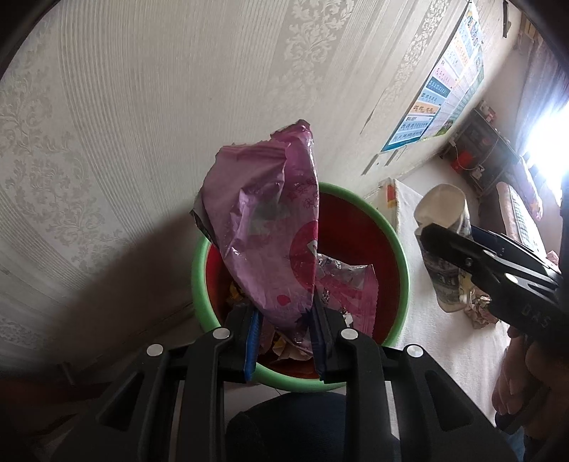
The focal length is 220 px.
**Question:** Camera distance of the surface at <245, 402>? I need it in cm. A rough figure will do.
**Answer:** It's about 50 centimeters away.

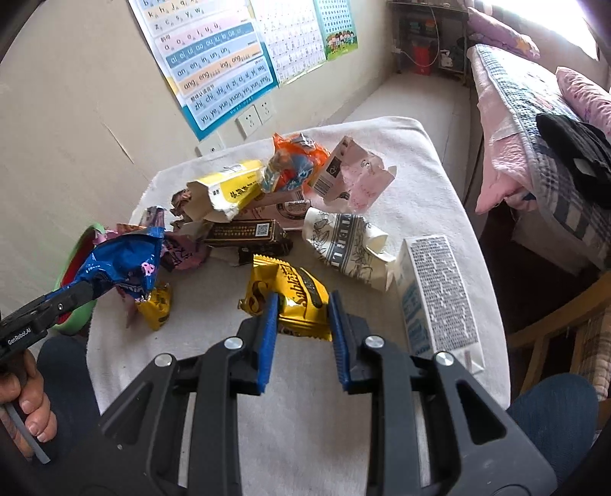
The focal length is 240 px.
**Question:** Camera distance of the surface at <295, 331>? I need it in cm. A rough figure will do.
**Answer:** It's about 11 centimeters away.

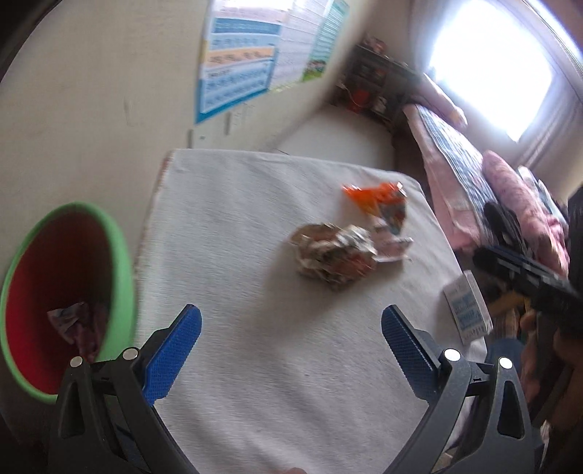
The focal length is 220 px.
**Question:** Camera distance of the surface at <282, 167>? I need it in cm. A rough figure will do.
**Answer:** It's about 36 centimeters away.

